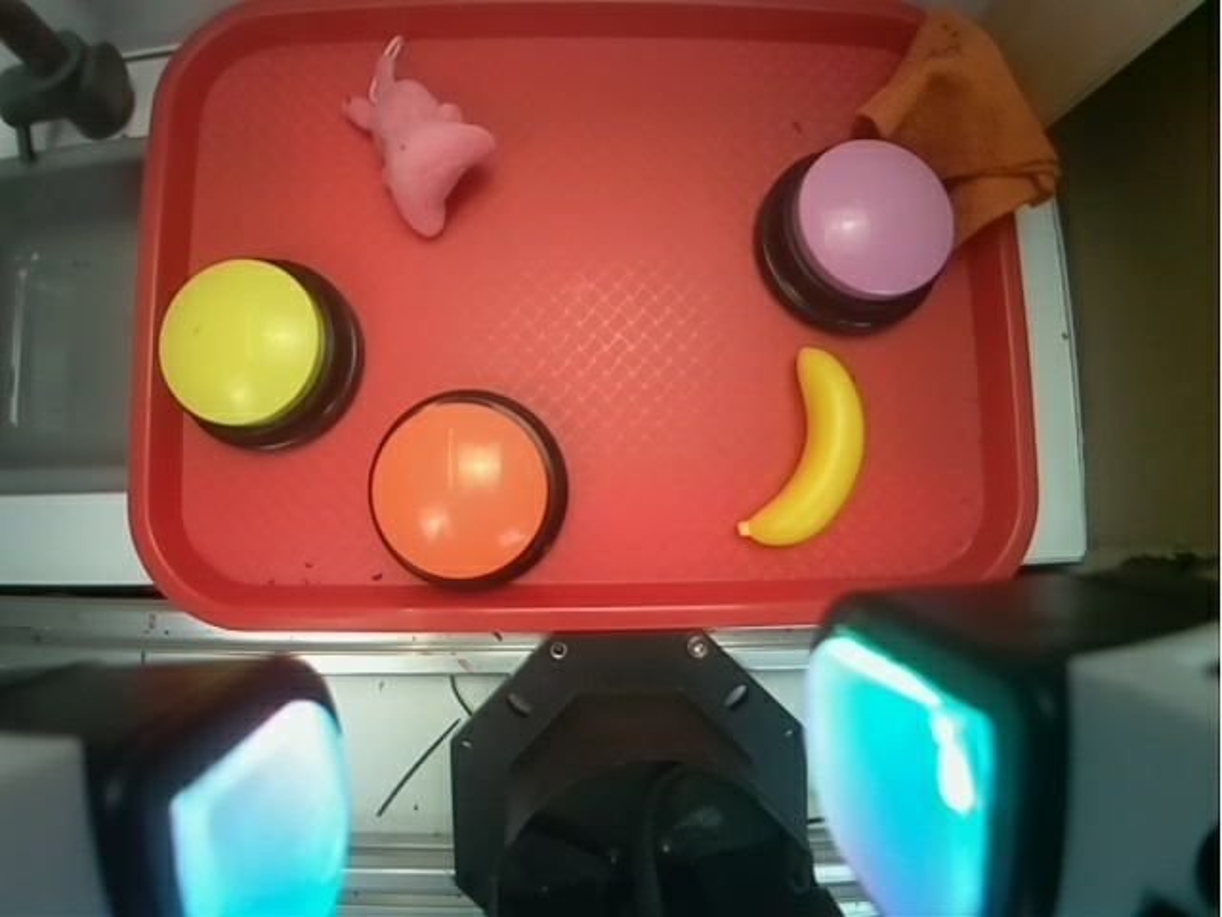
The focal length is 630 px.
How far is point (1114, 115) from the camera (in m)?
0.263
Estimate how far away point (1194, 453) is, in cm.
24.2
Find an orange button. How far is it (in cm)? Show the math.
Position in the image: (461, 486)
Opposite edges: (369, 489), (566, 489)
Size in the image = 566 - 369 = 197 px
True size: about 8.2 cm
Depth = focal length * true size / size in the image = 630 * 8.2 / 197 = 26.2 cm
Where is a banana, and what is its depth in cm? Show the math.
Position in the image: (820, 453)
Opposite edges: (782, 545), (845, 367)
Size in the image = sqrt((845 - 782)^2 + (545 - 367)^2) = 189 px
True size: about 8.4 cm
Depth = focal length * true size / size in the image = 630 * 8.4 / 189 = 28.0 cm
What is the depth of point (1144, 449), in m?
0.268
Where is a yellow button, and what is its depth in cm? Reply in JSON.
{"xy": [245, 344], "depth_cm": 26.0}
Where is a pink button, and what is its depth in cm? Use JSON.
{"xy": [869, 226], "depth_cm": 26.1}
